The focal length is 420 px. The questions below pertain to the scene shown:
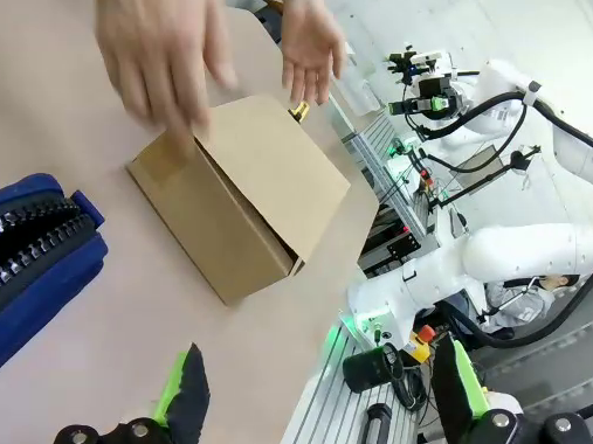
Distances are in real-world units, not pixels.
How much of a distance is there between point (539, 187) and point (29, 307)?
3.702 metres

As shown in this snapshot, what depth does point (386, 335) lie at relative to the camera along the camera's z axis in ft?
3.140

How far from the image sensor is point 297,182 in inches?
19.39

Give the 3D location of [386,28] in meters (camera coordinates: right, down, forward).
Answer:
(0.695, -1.491, 2.987)

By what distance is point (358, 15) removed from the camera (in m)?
2.990

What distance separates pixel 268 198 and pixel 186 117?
0.145 metres

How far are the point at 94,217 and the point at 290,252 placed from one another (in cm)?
20.4

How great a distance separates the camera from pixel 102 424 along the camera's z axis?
0.268m

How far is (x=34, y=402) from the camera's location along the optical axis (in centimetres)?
23.4

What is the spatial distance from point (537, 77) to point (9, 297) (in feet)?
11.568

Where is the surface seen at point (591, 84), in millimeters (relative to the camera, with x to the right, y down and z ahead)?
(2356, -1102, 2682)

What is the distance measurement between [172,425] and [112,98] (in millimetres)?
428

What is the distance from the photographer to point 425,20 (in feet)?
9.465

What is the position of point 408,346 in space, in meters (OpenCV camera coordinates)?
(0.285, 0.315, 1.018)

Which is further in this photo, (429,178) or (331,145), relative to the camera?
(429,178)

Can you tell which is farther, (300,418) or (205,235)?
(300,418)

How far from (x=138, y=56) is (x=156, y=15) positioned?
3.2 centimetres

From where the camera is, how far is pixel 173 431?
4.06 inches

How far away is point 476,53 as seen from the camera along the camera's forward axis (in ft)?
9.450

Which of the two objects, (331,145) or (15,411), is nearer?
(15,411)

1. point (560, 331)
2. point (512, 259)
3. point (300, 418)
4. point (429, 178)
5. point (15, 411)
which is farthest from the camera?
point (560, 331)

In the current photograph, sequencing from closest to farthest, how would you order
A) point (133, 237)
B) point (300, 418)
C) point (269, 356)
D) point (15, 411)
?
point (15, 411) < point (133, 237) < point (269, 356) < point (300, 418)

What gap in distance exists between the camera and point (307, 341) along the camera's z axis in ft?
1.744
